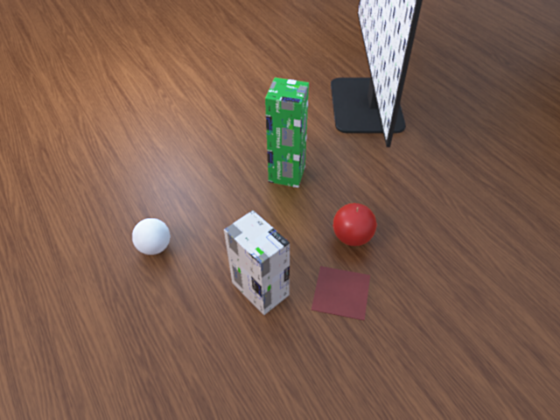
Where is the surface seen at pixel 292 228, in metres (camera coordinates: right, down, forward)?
(0.025, 0.037, 0.948)

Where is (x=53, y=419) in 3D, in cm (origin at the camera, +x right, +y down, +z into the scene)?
(-33.2, 30.8, 71.9)

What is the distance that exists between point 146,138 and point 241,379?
62.2 cm

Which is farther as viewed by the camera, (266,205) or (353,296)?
(266,205)

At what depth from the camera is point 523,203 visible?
0.986m

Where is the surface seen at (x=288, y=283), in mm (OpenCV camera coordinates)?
(14, 126, 819)

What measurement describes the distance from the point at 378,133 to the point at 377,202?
8.77 inches

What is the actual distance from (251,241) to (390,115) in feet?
1.264

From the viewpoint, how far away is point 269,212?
97.7cm

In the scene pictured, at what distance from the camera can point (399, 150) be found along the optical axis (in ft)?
3.591

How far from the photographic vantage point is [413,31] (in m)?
0.764

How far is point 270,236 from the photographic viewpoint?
73.9 centimetres

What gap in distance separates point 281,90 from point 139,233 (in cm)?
36.4

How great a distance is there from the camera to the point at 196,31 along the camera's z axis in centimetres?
144.5

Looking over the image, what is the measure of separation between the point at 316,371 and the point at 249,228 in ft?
0.820

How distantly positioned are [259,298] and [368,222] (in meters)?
0.244

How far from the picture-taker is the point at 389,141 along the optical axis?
941mm

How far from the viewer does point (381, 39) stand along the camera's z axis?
987mm

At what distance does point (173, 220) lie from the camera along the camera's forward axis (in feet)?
3.163
